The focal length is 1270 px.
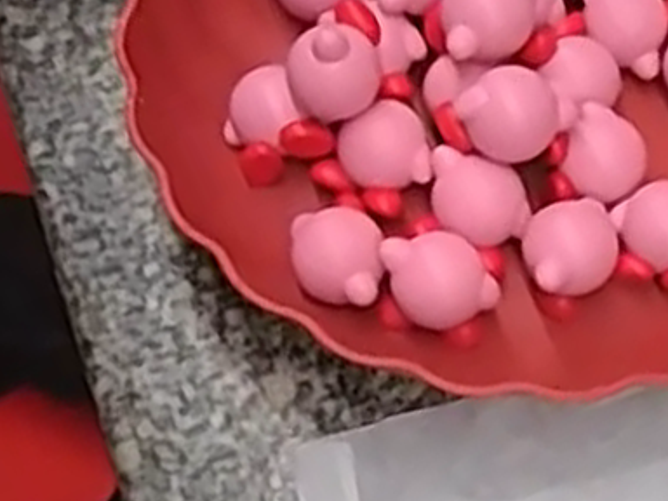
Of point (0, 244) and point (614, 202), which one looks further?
point (0, 244)

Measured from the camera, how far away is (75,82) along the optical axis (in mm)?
453

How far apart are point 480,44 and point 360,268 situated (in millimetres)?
79

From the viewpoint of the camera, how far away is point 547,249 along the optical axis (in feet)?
1.231

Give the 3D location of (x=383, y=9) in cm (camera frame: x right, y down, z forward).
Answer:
(1.7, -7.8, 41.4)

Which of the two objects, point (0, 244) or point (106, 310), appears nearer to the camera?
point (106, 310)

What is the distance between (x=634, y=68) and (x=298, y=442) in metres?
0.167

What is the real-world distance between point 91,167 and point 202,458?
0.360ft

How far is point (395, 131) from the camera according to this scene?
402mm

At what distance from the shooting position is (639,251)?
0.389 m

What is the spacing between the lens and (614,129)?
1.305 ft

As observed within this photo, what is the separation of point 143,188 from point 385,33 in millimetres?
95

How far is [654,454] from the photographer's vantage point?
378 mm

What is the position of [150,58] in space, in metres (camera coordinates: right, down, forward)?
(-0.056, -0.059, 0.400)

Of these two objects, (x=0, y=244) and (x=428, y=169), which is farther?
(x=0, y=244)

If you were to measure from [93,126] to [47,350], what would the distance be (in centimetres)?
21.2

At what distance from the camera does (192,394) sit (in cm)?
39.9

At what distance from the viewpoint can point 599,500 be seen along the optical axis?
1.221 feet

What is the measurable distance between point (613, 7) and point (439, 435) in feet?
0.510

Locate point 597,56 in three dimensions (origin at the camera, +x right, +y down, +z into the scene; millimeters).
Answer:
(87, -64, 415)

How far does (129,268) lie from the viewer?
1.374 ft
